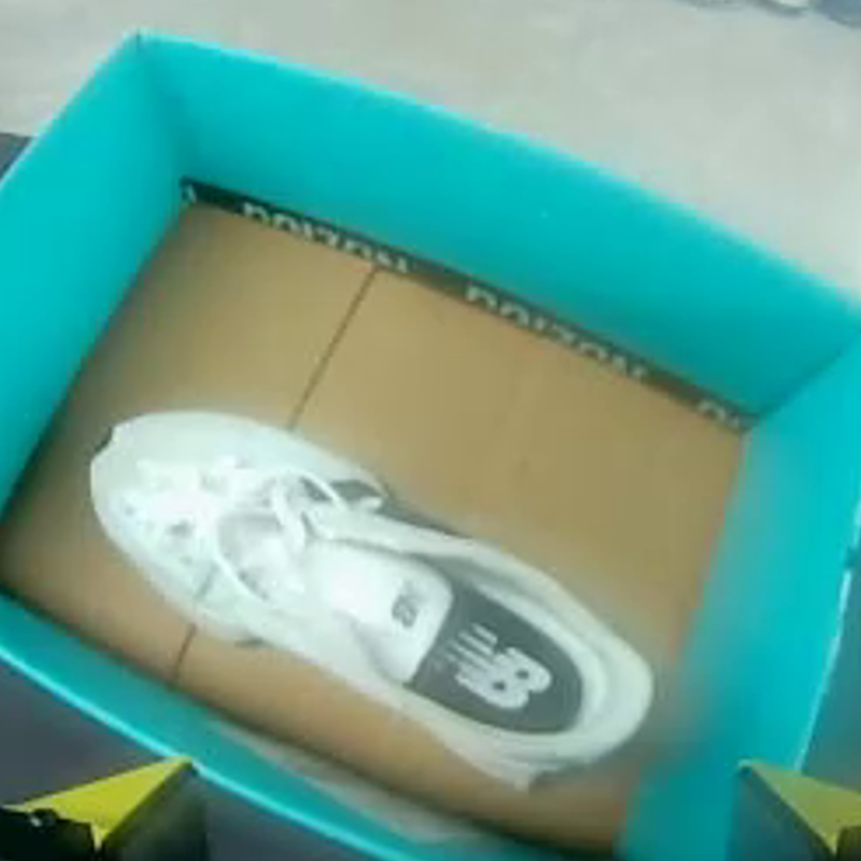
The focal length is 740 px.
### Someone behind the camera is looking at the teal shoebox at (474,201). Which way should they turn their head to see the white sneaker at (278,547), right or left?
left

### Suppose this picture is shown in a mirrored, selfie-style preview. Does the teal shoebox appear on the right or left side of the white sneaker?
left

